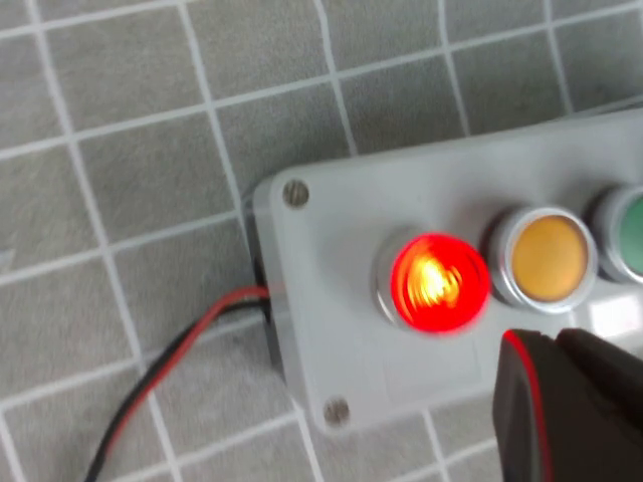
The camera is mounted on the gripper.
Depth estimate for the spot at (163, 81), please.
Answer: 21.2 cm
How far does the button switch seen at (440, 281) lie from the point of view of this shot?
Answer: 14.9 cm
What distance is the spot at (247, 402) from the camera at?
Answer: 21.7 cm
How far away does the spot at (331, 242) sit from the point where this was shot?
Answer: 15.7 cm
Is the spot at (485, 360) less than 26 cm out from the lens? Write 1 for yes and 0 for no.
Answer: 1
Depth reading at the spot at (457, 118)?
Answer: 23.6 cm
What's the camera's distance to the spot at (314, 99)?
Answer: 22.4 cm
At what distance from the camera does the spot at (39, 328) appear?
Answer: 20.2 cm
